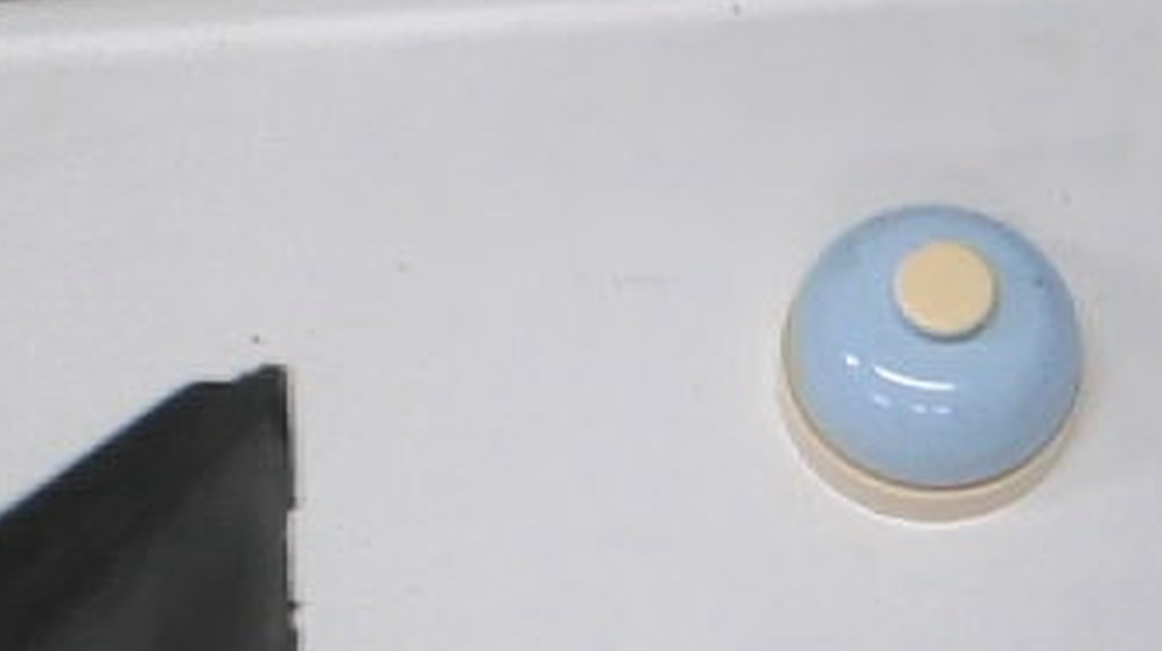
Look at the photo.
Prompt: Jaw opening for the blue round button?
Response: The blue round button: about 5.9 cm.

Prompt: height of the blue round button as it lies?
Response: Its top is 3.9 cm up.

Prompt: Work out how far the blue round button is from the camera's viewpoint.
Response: 33.2 cm or so.

